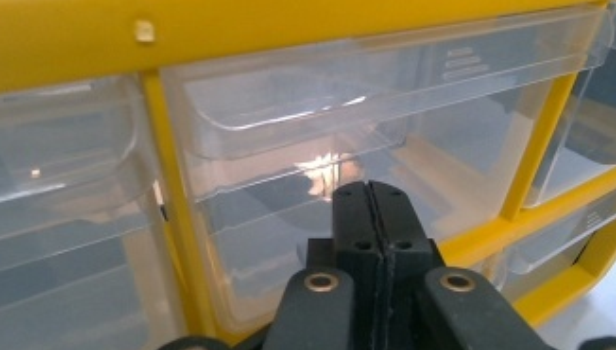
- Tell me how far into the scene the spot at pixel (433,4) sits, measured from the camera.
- ~8.2 cm
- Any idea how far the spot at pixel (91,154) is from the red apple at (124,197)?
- I can't answer that: there isn't a red apple in the photo.
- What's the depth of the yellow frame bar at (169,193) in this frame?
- ~7.7 cm
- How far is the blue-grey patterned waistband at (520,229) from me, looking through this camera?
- This image doesn't seem to have a blue-grey patterned waistband in it.
